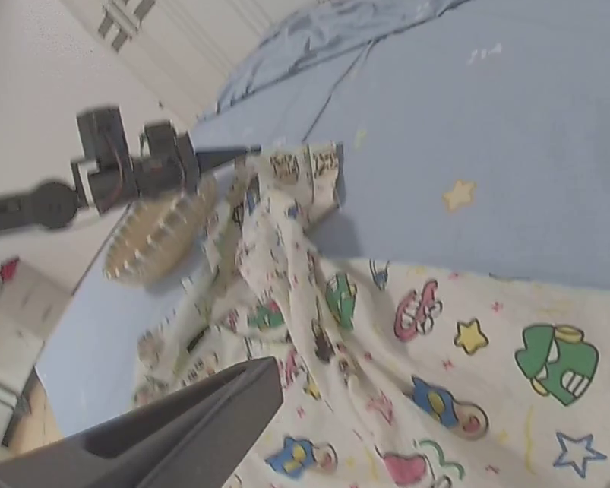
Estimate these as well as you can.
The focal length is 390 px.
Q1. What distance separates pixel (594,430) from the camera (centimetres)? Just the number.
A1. 15.2

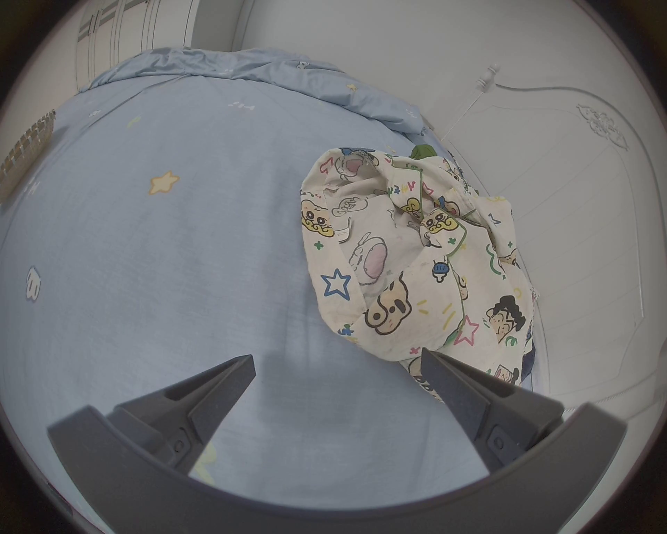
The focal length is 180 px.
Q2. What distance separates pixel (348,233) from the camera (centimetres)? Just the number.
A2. 16.8

